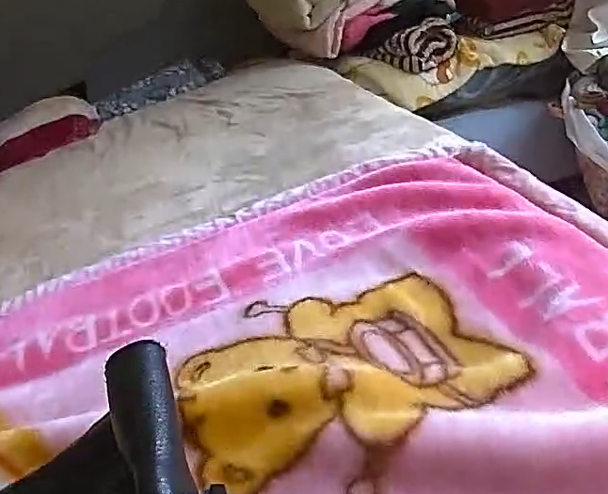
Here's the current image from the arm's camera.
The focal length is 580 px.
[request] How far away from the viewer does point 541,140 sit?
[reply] 1.37 metres
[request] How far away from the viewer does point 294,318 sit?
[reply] 0.41 metres
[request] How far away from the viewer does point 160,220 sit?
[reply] 0.71 metres
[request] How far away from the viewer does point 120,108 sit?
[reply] 1.56 metres
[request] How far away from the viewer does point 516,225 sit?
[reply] 0.44 metres
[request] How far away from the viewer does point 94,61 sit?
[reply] 1.66 metres
